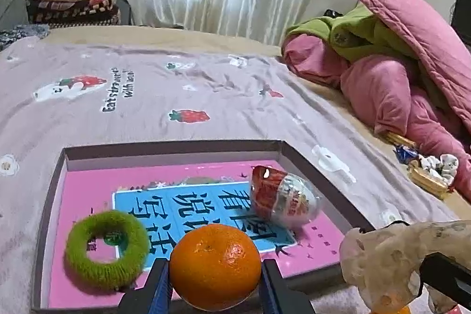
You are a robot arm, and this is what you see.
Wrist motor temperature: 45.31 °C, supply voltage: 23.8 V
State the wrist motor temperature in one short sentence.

The wrist motor temperature is 45.31 °C.

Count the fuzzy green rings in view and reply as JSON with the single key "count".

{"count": 1}

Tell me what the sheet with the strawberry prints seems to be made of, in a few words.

Soft woven fabric

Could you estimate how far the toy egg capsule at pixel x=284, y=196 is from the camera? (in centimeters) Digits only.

26.7

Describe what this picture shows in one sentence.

A gripper holds an orange in front of a shallow pink-lined box containing a fuzzy green ring and a red and silver egg-shaped object, all on a bed with a strawberry-print sheet.

